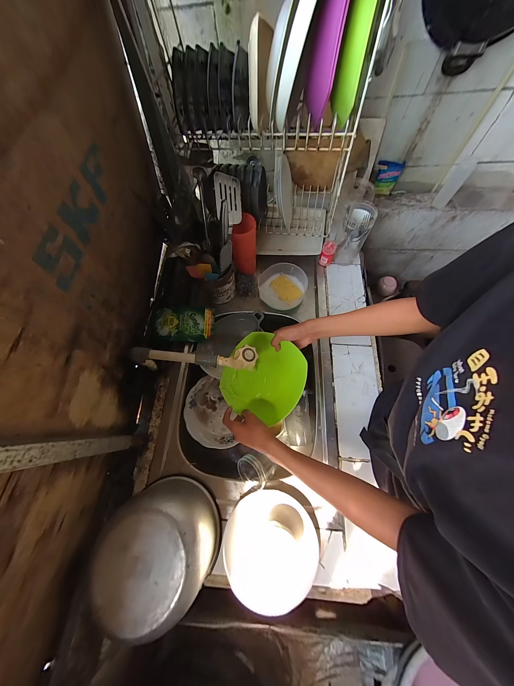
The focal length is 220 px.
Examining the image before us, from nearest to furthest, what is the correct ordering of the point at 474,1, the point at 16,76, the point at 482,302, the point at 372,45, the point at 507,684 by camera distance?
the point at 507,684
the point at 482,302
the point at 16,76
the point at 372,45
the point at 474,1

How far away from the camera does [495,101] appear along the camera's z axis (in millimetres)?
644

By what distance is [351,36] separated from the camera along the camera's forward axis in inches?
18.14

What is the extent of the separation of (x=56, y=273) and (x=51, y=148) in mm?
180

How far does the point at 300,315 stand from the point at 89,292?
0.538m

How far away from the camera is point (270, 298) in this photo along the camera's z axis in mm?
688

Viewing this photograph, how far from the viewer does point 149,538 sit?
1.272ft

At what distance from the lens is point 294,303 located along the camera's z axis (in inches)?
27.59

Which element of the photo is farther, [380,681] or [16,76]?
[380,681]

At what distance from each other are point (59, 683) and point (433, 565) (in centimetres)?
72.3

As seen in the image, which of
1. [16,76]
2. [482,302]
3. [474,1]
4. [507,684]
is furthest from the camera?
[474,1]

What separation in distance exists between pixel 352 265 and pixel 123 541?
0.913 meters

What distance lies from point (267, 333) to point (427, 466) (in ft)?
1.321

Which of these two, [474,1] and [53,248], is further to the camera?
[474,1]

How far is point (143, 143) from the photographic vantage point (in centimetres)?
63.3

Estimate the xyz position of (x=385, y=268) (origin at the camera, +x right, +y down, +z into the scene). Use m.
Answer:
(0.689, -0.398, 1.159)

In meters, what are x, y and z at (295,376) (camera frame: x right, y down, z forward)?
(0.099, 0.084, 0.549)

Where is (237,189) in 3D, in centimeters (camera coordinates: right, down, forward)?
(-5.0, -39.5, 55.8)

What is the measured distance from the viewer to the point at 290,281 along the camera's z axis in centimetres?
69.6

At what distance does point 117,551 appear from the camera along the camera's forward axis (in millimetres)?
379

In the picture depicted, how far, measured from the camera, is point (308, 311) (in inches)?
27.26

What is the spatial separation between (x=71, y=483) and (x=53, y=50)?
27.82 inches

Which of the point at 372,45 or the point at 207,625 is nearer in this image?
the point at 372,45
